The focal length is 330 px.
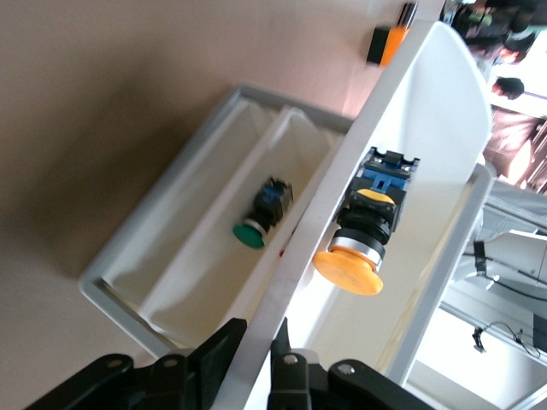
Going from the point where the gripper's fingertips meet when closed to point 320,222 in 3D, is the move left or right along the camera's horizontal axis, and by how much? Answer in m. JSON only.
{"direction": "right", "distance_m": 0.031}

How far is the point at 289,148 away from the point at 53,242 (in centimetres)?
24.6

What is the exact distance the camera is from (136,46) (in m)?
0.265

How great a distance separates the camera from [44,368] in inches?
13.01

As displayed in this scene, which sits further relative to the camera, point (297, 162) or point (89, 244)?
point (297, 162)

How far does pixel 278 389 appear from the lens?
0.094 m

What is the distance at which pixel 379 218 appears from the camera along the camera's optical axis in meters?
0.192

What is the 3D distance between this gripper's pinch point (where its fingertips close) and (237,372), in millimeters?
35

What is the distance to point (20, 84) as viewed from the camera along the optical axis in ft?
0.686

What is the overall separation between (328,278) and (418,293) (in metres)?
0.117

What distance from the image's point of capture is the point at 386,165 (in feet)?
0.700

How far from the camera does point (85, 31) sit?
0.227m

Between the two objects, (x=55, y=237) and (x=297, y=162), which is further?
(x=297, y=162)

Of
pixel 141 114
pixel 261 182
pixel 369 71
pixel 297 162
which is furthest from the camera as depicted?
pixel 369 71

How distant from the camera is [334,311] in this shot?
32.3 cm

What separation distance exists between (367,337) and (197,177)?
9.13 inches

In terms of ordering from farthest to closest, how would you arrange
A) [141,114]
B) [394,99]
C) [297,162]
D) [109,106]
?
[297,162], [141,114], [109,106], [394,99]

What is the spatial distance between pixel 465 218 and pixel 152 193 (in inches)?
12.02

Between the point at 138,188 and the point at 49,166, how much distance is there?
0.306 feet

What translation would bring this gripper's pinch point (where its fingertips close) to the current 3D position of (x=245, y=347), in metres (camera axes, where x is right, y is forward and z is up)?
(-0.002, -0.030, 0.006)

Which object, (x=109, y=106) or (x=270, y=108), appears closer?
(x=109, y=106)

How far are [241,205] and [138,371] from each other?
24.5 cm

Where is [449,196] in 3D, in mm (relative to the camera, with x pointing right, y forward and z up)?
(168, 318, 12)

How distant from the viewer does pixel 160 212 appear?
1.116 feet

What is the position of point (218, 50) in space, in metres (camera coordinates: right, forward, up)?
(-0.061, 0.346, 0.166)

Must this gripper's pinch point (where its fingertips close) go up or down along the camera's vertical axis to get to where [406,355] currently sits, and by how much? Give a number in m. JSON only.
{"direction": "down", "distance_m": 0.053}

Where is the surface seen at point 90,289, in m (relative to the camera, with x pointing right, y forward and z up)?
(-0.179, 0.316, -0.077)
